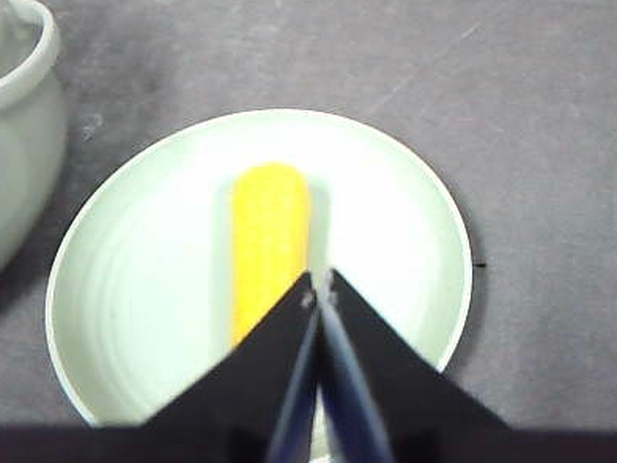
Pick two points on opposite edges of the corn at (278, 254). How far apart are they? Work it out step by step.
True size ~ 3.6 cm
Opposite edges: (232, 254), (307, 254)
Size in pixels = 307 - 232 = 75 px
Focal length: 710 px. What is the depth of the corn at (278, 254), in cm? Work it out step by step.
Depth = focal length * true size / size in pixels = 710 * 3.6 / 75 = 34.1 cm
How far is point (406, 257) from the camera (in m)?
0.359
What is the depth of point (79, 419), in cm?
32.4
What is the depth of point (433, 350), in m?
0.312
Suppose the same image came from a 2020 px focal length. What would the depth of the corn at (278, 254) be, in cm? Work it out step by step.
Depth = focal length * true size / size in pixels = 2020 * 3.6 / 75 = 97.0 cm
